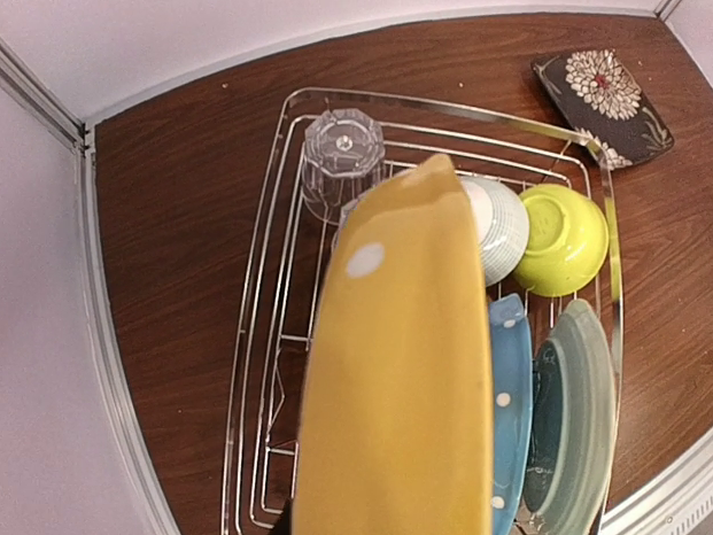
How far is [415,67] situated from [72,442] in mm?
597

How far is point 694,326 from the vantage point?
381 millimetres

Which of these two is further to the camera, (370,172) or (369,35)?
(369,35)

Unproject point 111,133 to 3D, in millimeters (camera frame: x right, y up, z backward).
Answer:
(-335, 184, -438)

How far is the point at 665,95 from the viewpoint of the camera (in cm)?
47.8

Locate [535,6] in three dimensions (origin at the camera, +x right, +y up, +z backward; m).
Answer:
(0.305, 0.455, -0.516)

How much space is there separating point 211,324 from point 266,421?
0.373 feet

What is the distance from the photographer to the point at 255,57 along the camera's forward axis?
46.7cm

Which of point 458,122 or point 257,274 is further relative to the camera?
point 458,122

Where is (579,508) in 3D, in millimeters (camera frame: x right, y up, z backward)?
(127, -138, -167)

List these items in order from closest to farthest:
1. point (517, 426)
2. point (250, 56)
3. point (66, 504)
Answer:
point (517, 426) < point (66, 504) < point (250, 56)

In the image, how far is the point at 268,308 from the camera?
0.382 meters

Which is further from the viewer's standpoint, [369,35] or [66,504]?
[369,35]

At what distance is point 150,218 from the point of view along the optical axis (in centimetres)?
40.6

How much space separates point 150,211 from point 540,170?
0.466m

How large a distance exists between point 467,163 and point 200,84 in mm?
364

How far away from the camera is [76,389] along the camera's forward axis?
335 millimetres

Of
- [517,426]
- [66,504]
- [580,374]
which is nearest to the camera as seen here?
[517,426]

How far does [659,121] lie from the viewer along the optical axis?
1.413 ft

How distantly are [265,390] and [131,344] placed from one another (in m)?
0.162

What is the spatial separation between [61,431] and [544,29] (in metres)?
0.840

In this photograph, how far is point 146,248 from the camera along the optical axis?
39.7cm

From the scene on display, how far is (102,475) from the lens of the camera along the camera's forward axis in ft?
1.022
